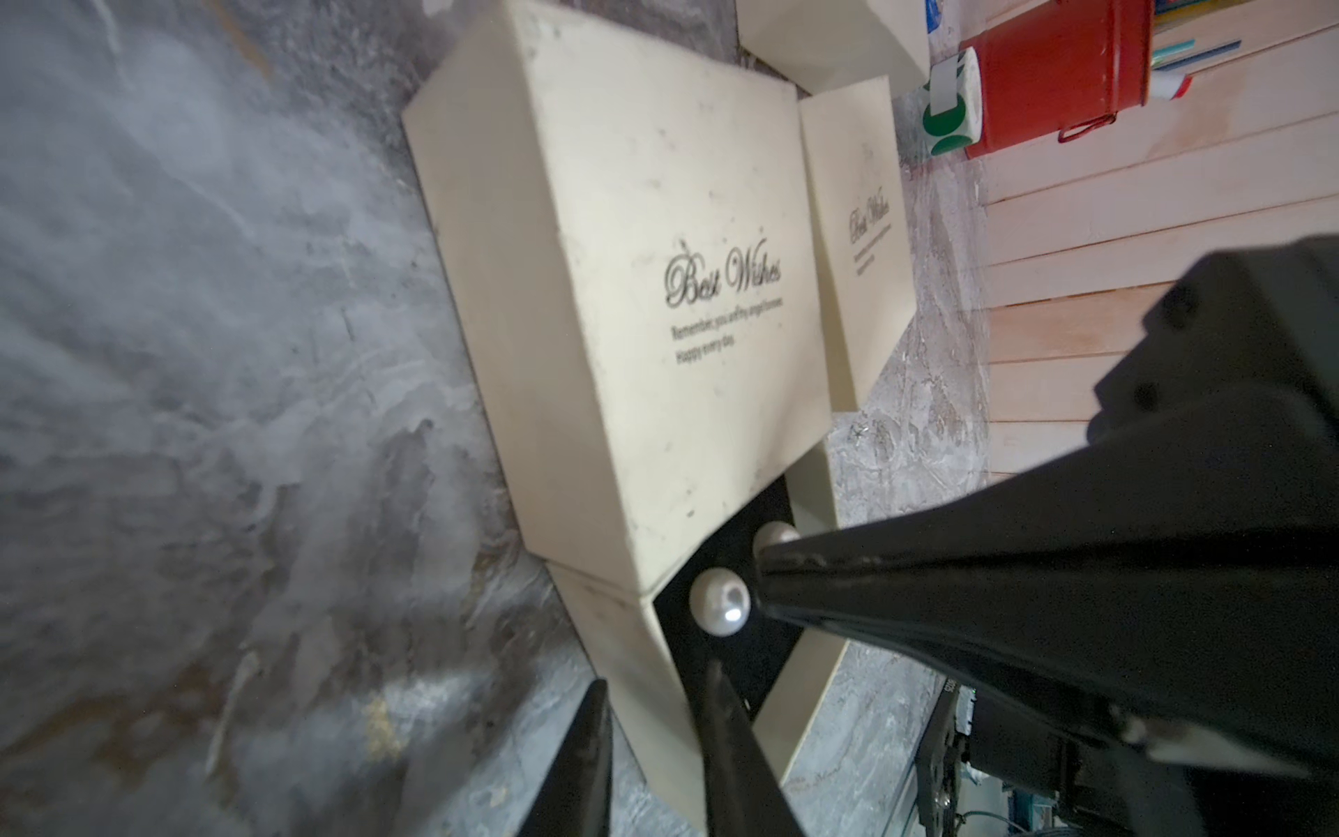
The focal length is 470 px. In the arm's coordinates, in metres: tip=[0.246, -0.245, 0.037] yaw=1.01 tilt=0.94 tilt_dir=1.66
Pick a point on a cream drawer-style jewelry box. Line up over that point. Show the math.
Cream drawer-style jewelry box: pixel (830, 44)
Spot straight below the gripper: (657, 693)
Error right in the picture ≈ 0.083 m
Error up in the picture ≈ 0.175 m
Picture right, in the arm's axes = (cos(yaw), sin(yaw)) = (cos(1.01), sin(1.01)) = (0.532, 0.847)
Picture up, in the arm's axes = (-sin(yaw), cos(yaw)) = (-0.847, 0.532)
Move = error right × picture right + error up × picture up = 0.083 × (0.532, 0.847) + 0.175 × (-0.847, 0.532) = (-0.104, 0.163) m
Target = tip + move = (0.246, -0.245) + (-0.104, 0.163) = (0.142, -0.082) m
Distance to move = √((-0.104)² + 0.163²) = 0.193 m
Lined up already (within 0.02 m)? 0.193 ≥ 0.02, so no
